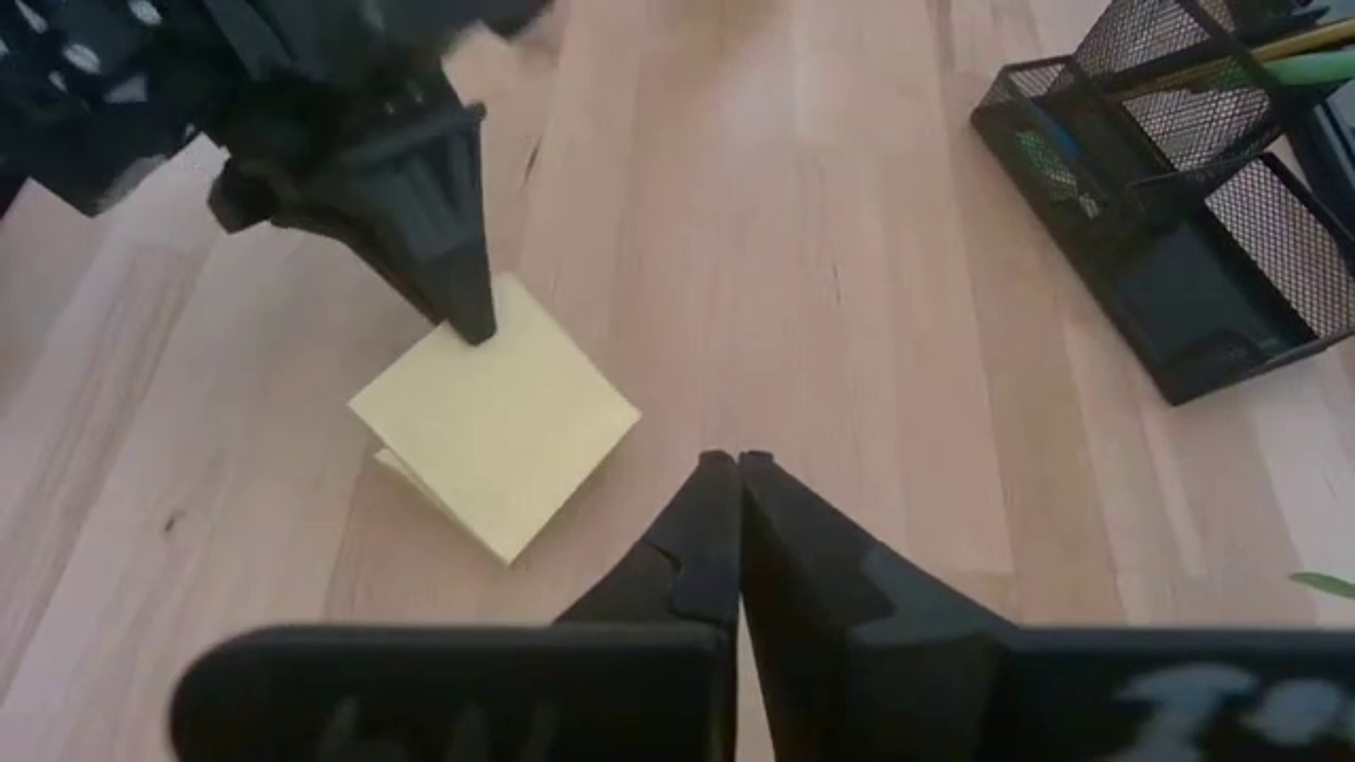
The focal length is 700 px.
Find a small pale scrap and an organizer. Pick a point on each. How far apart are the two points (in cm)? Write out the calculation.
Small pale scrap: pixel (496, 415), depth: about 25.4 cm
Organizer: pixel (1207, 246), depth: about 39.7 cm
Gap in the image plane: about 38.5 cm
Depth gap = 39.7 - 25.4 = 14.3 cm
Straight-line distance = sqrt(gap in the image plane^2 + depth gap^2) = sqrt(38.5^2 + 14.3^2) = 41.1 cm
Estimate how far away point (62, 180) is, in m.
0.175
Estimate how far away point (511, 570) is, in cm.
27.4
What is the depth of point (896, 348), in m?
0.344
